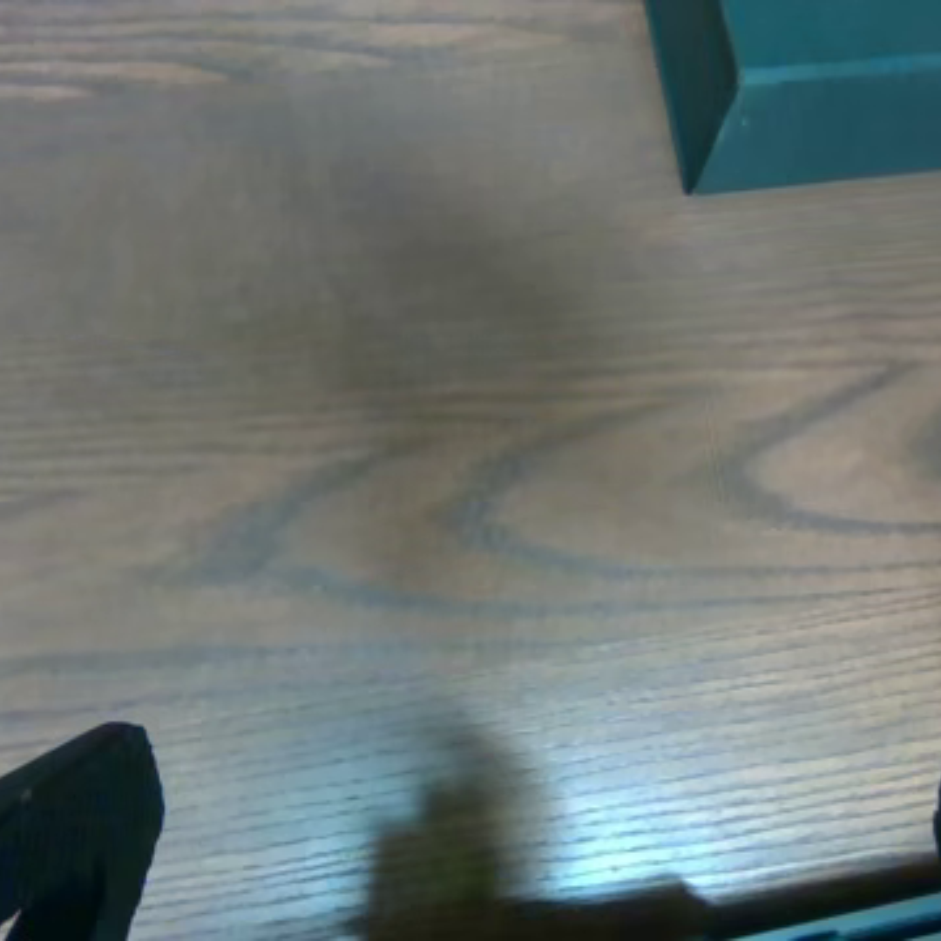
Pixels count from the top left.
<question>how far to strafe and how far to raise or lower to aim at the small blue box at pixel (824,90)
[millimetres] Roughly is fine.</question>
<answer>Right 108 mm; up 61 mm</answer>
<question>Determine if the end effector, advanced 700 mm along its pointing direction, would still be short of the small blue box. Return a boolean.</question>
<answer>False</answer>
